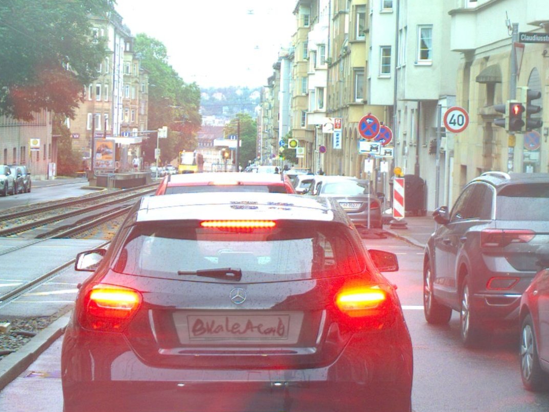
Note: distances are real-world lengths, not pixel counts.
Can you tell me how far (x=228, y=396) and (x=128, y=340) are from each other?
559 millimetres

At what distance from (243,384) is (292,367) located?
252mm

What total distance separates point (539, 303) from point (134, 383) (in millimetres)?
4801

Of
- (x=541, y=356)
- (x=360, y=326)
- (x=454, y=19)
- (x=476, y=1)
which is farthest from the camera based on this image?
(x=454, y=19)

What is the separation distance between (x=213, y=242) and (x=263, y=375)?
690 mm

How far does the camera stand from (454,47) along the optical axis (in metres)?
57.6

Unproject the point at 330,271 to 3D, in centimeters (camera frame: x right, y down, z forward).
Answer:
(27, 31, 845)

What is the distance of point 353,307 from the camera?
8.48 meters

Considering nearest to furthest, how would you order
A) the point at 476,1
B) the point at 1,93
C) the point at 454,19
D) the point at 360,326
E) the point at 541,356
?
the point at 360,326 < the point at 541,356 < the point at 476,1 < the point at 454,19 < the point at 1,93

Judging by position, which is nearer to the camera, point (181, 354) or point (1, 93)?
point (181, 354)

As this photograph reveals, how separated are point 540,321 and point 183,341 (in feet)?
16.1

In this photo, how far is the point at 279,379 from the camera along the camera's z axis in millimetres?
8419

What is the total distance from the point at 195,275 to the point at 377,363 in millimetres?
981

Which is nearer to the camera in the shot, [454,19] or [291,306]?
[291,306]

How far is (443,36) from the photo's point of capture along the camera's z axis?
191 feet

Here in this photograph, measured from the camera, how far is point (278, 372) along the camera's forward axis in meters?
8.41

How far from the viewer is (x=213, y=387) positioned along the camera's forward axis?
836 cm

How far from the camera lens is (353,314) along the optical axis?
847 cm

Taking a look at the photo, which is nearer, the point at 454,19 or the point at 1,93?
the point at 454,19

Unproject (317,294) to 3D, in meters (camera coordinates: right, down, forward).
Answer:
(0.21, 0.42, 8.42)

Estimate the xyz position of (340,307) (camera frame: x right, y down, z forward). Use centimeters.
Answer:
(32, 49, 846)

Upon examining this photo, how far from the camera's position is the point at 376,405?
840cm

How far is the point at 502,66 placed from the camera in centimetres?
4391
